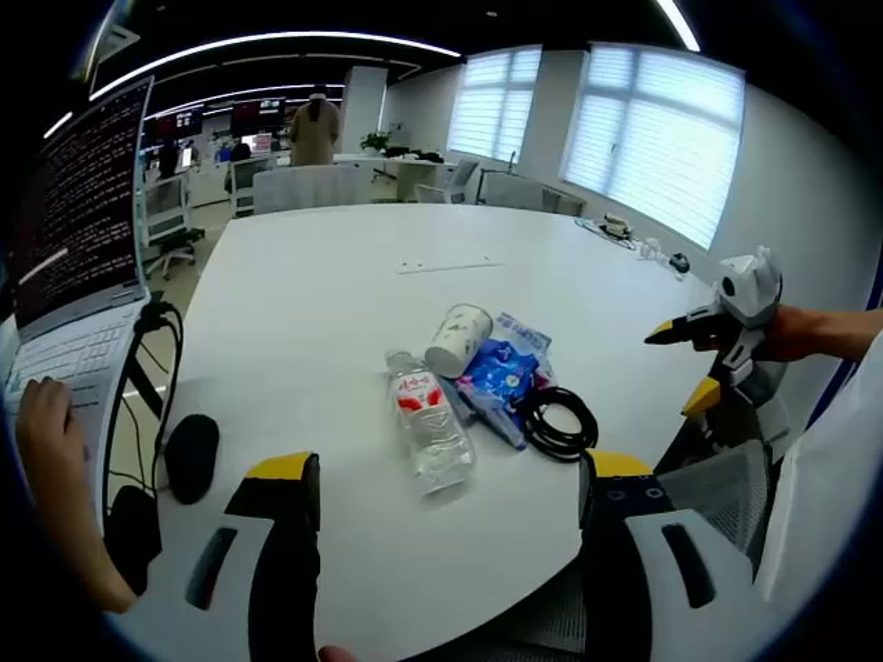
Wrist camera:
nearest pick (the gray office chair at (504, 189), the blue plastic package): The blue plastic package
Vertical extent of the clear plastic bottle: 5cm
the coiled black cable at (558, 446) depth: 30cm
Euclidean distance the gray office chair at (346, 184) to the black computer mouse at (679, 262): 182cm
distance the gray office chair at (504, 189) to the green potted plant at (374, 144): 218cm
